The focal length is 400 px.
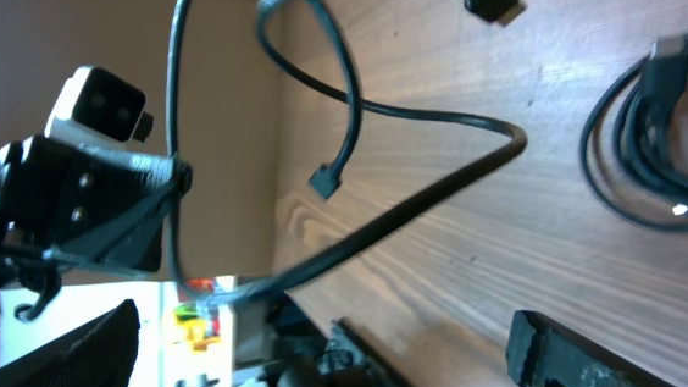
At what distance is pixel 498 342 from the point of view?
0.376 meters

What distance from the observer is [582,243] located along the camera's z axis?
304mm

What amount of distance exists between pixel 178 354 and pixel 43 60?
196.8 centimetres

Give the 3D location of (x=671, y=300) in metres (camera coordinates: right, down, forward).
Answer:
(0.205, 0.067, 0.255)

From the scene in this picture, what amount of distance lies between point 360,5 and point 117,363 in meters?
0.619

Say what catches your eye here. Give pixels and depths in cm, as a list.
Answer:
- coil [662, 148]: 24.2 cm

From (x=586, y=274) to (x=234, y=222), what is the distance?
807 millimetres

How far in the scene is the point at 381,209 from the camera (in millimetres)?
557

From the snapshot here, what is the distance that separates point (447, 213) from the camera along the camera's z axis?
435 mm

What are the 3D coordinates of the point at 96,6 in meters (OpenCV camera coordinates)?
(-0.515, -0.389, 0.788)

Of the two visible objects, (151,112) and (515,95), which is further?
(151,112)

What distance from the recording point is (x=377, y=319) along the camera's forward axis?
56.7 cm

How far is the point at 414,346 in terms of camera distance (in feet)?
1.614

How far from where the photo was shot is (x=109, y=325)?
8.1 centimetres

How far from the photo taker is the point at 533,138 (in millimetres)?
340

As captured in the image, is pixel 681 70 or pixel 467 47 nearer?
pixel 681 70

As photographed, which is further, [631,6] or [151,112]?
[151,112]

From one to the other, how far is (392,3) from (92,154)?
439 mm
